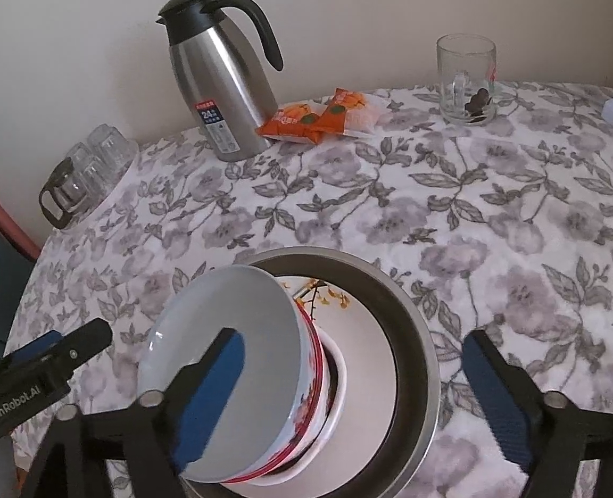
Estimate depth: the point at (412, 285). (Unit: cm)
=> about 29.3 cm
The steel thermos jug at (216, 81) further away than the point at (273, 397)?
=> yes
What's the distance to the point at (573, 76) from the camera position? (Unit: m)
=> about 0.395 m
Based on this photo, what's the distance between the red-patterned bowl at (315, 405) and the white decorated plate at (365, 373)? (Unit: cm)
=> about 8.7 cm
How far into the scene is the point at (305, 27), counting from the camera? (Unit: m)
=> about 0.462 m
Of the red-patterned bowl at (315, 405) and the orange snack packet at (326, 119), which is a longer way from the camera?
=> the orange snack packet
